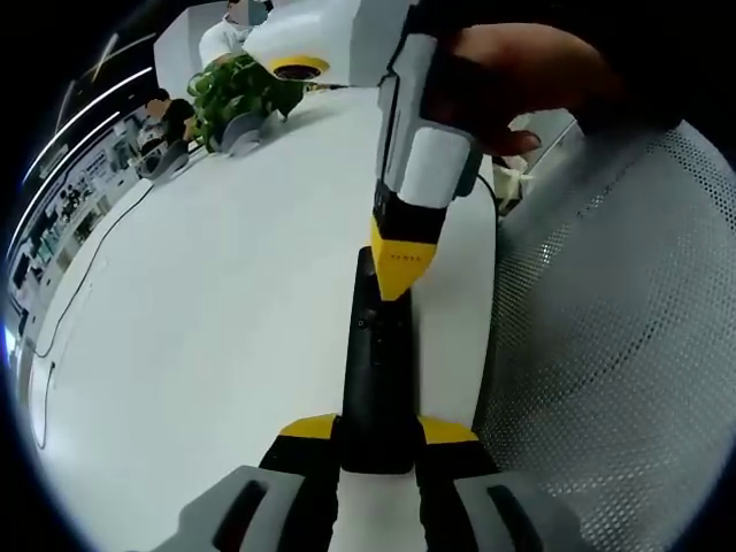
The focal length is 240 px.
Prompt: For this photo, is the white table at (207, 298) or the long black remote control at (378, 380) closer to the camera?
Response: It's the long black remote control.

Prompt: Camera-to-point (300, 331) range (mm)?
Response: 156mm, roughly.

Prompt: The white table at (207, 298) to the long black remote control at (378, 380), how far (mm)?
Response: Looks like 163mm.

Prompt: Does the gap between the lens and point (323, 391) exceed 100mm? (Y/N)
Response: Y

Prompt: Work out how far point (337, 146) is from the camera's viewpoint. Report lengths in mm.
Response: The camera is 349mm from point (337, 146).

Prompt: Order point (566, 378) and point (530, 300) by distance to the camera: which is closest?
Response: Point (566, 378) is nearer.

